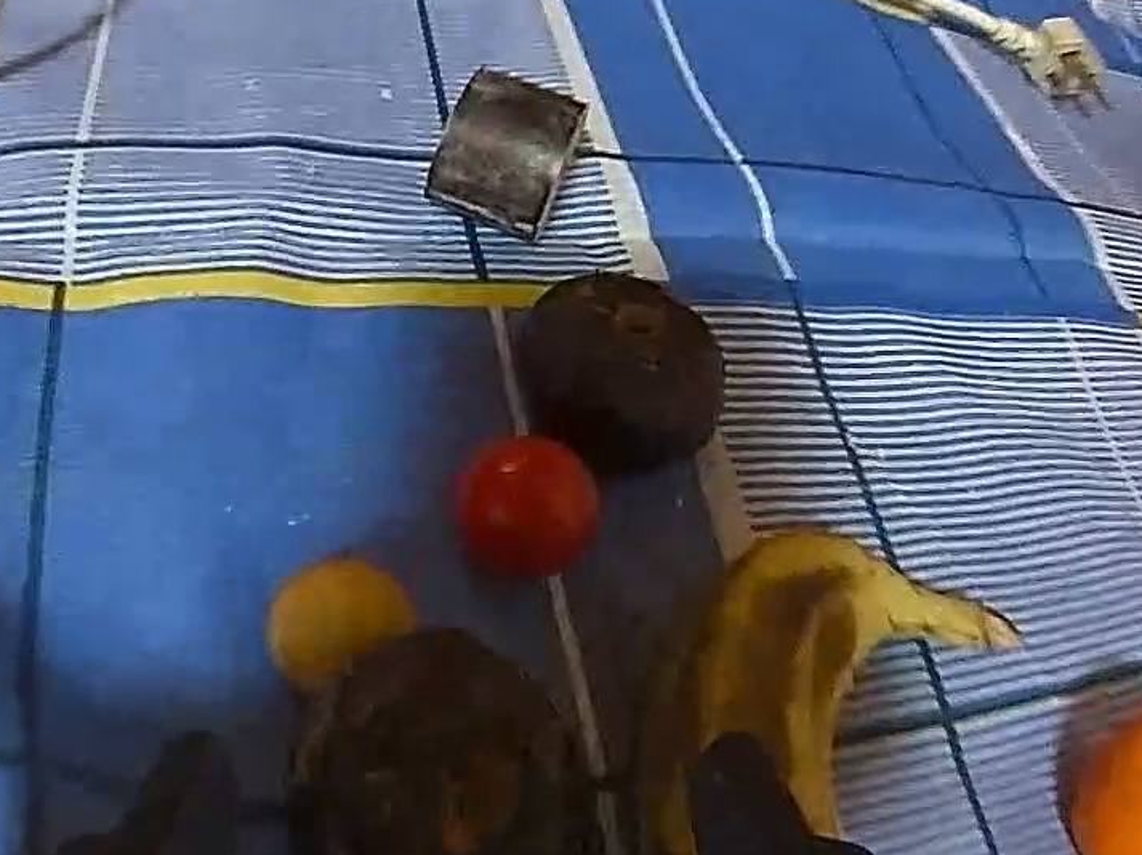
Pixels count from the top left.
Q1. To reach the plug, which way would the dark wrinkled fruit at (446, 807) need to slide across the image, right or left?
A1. right

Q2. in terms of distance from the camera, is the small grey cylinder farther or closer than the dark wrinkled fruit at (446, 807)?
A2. farther

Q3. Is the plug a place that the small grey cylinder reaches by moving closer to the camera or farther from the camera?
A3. farther

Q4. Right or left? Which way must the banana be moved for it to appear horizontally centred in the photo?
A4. left

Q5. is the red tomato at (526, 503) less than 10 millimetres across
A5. no

